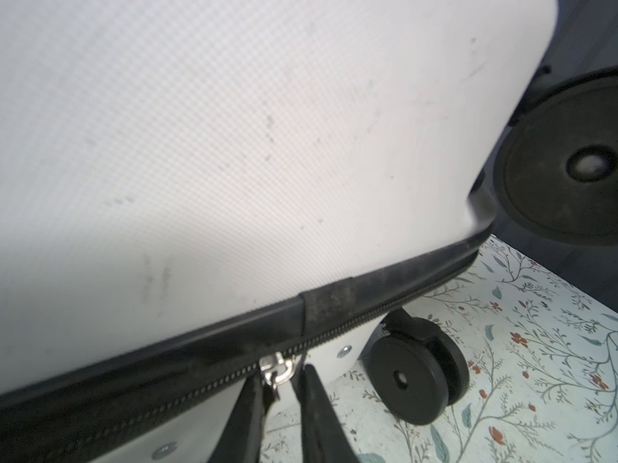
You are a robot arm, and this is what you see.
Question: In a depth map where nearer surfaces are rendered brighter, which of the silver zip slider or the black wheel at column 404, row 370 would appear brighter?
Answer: the silver zip slider

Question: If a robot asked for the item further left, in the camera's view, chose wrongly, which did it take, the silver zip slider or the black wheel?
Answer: the black wheel

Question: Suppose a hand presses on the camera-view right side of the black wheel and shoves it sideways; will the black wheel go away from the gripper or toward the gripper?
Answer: toward the gripper

